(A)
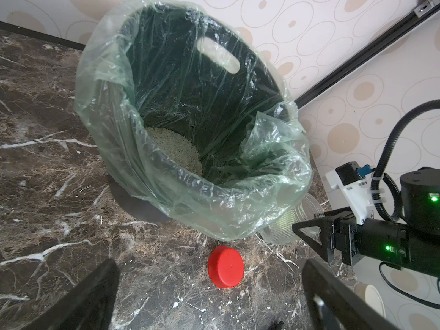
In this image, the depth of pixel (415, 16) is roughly 21.7 inches.
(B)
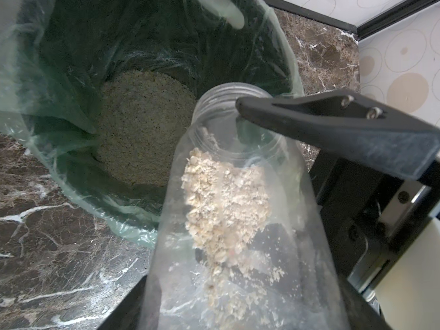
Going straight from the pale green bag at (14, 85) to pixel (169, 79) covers 10.3 inches.
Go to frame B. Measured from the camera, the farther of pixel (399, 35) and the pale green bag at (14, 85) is pixel (399, 35).
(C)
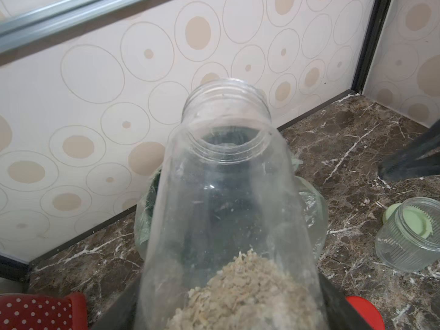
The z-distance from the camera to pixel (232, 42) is 19.2 inches.
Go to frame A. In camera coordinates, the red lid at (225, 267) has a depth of 14.0 inches.
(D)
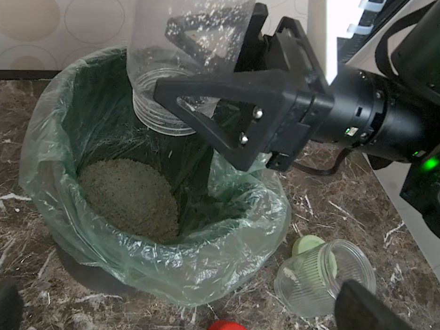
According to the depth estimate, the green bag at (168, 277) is 9.4 inches from the camera.
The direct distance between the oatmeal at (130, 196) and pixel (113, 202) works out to 1.1 inches.
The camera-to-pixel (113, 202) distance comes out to 17.0 inches.
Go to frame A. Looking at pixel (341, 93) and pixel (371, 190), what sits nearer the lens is pixel (371, 190).
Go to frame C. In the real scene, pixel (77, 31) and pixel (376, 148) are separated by 28.3 inches, point to point.
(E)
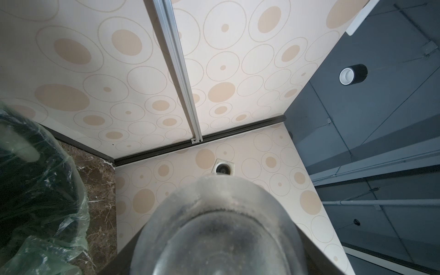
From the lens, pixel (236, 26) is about 14.7 inches away.
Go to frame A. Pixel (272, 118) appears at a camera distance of 8.0 inches.
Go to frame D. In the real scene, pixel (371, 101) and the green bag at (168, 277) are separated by 7.2 inches, point to point.
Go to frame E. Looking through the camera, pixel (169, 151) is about 32.8 inches away.
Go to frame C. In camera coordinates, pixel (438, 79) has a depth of 20.8 inches.
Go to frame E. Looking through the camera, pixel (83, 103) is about 18.2 inches away.
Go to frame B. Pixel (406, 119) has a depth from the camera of 3.2 inches.
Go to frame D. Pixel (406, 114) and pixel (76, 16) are 19.3 inches apart.
